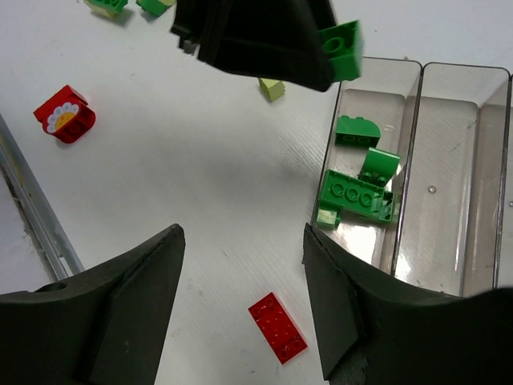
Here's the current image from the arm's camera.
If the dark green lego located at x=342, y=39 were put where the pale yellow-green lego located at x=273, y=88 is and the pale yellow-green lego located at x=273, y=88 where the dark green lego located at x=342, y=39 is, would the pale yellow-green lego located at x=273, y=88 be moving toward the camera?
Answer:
yes
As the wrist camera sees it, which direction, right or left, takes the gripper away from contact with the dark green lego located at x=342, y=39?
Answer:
left
